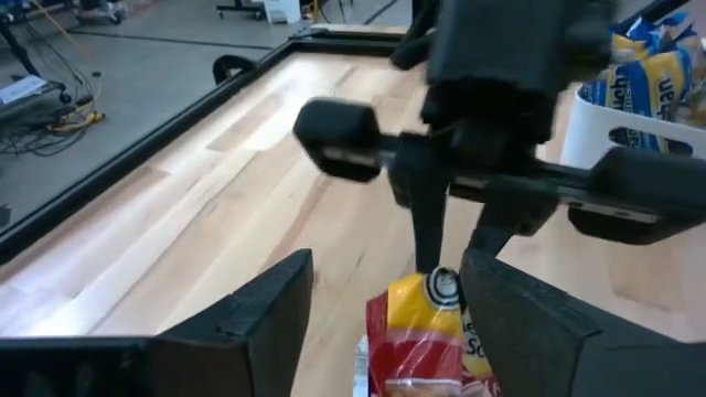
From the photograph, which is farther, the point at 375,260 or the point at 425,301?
the point at 375,260

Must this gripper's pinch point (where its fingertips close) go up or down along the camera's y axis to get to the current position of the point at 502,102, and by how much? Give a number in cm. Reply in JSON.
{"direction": "up", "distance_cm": 6.0}

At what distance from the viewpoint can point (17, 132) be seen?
7.727ft

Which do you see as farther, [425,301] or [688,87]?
[688,87]

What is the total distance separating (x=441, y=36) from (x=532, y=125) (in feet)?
0.192

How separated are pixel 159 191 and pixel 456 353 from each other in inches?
14.06

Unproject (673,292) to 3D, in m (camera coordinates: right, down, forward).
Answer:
(0.227, 0.065, 0.253)

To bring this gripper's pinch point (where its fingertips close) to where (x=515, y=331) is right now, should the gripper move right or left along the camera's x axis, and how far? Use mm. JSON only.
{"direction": "right", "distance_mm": 24}

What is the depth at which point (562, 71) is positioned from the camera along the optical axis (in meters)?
0.123

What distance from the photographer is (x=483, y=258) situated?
0.097 m

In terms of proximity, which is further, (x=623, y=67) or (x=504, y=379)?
(x=623, y=67)

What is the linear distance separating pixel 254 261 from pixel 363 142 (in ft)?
0.548

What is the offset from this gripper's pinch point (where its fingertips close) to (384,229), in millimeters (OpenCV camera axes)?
(15, 6, 210)

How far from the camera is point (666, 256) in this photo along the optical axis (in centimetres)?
27.8

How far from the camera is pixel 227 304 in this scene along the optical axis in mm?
69

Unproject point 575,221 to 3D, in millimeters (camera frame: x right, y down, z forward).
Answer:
(119, 10, 194)

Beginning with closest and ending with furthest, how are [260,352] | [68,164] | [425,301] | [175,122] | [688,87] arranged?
[260,352], [425,301], [688,87], [175,122], [68,164]

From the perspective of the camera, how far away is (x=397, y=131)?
443 mm

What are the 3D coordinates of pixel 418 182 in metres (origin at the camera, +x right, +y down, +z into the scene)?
(0.030, -0.009, 0.173)

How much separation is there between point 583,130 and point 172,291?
38.4 centimetres

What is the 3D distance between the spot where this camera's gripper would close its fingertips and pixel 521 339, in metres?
0.044

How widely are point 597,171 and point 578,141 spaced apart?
21.6 cm

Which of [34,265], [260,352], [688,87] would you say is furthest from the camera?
[34,265]

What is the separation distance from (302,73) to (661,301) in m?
0.550

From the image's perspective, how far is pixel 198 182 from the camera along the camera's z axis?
394 millimetres

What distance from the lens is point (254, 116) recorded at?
0.500 m

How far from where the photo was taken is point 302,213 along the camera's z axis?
13.55 inches
